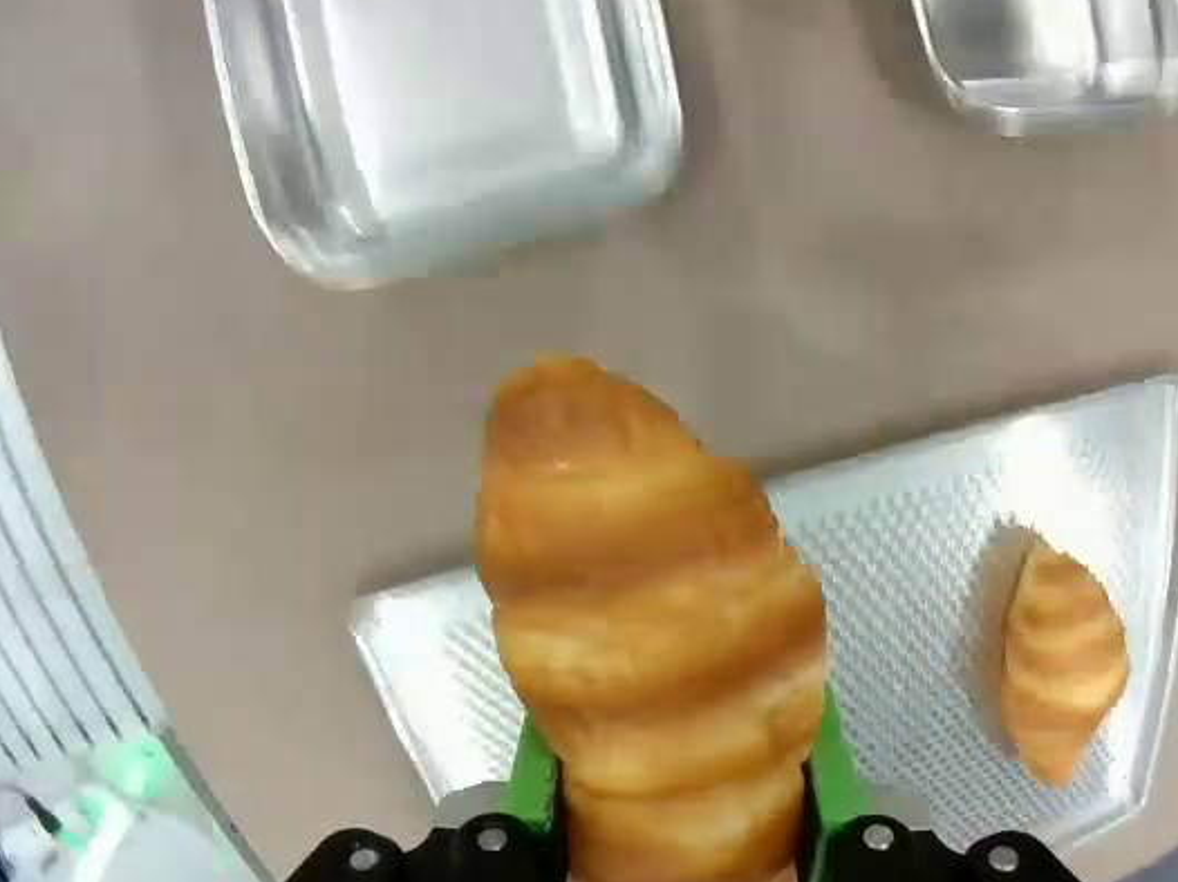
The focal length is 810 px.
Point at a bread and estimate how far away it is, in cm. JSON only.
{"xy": [661, 636], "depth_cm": 10.6}
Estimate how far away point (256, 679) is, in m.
0.311
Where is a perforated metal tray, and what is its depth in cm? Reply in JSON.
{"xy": [910, 527], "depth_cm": 34.6}
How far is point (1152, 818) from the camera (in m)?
0.493
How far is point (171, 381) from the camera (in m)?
0.260
